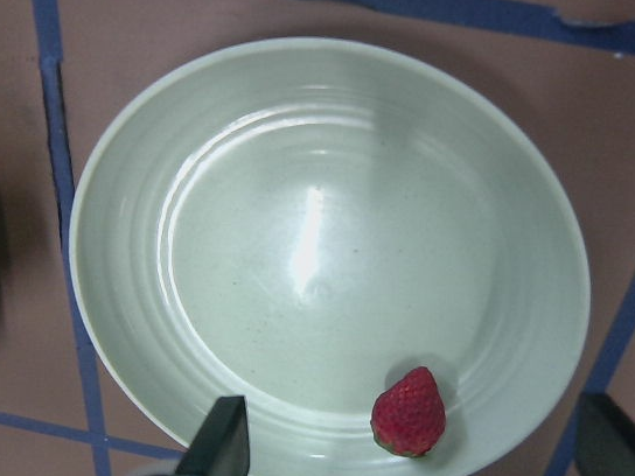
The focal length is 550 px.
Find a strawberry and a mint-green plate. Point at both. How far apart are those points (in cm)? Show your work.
Strawberry: pixel (406, 421), depth ≈ 22.4 cm
Mint-green plate: pixel (311, 219), depth ≈ 21.0 cm
Difference across the image ≈ 9.0 cm
Depth difference = 22.4 − 21.0 = 1.4 cm
Distance = √(difference across the image² + depth difference²) = √(9.0² + 1.4²) = 9.1 cm
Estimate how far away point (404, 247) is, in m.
0.21
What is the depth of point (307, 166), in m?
0.20
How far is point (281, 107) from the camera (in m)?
0.18
